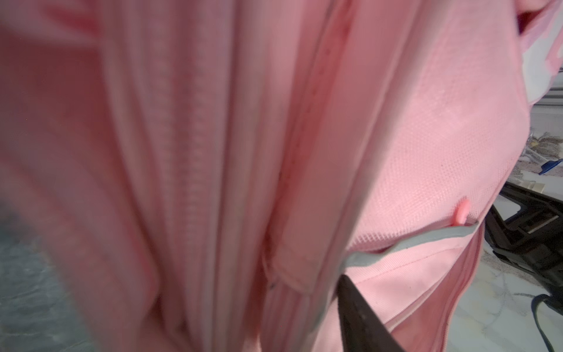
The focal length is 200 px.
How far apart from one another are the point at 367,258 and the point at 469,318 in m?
0.728

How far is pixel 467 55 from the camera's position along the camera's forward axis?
0.078 m

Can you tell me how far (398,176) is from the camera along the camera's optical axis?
9.0 cm

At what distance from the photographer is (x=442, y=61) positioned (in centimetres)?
7.0

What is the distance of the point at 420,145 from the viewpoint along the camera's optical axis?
0.087 meters

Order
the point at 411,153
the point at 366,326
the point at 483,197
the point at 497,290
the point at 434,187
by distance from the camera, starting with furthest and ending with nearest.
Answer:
the point at 497,290, the point at 483,197, the point at 434,187, the point at 411,153, the point at 366,326

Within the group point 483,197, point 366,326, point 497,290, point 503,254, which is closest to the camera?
point 366,326

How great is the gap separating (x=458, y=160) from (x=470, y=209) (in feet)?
0.178

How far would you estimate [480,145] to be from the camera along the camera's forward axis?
11.9cm

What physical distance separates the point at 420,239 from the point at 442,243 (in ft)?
0.099

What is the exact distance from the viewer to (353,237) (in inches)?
3.61

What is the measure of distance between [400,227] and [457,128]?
5.4 centimetres

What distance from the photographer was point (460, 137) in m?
0.104

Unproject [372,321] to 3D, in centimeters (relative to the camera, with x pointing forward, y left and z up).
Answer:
(6.7, -3.0, -4.7)

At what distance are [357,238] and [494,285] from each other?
0.724 meters

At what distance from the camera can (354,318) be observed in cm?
7.4

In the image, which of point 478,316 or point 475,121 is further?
point 478,316

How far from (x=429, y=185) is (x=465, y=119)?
0.115 feet

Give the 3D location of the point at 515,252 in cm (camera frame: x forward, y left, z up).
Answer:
(17.3, -20.3, -6.5)

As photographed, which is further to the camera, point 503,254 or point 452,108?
point 503,254

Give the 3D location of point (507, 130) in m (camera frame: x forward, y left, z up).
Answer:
(0.130, -0.147, 0.027)

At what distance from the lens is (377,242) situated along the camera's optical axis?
0.102 m

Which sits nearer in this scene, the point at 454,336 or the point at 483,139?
the point at 483,139
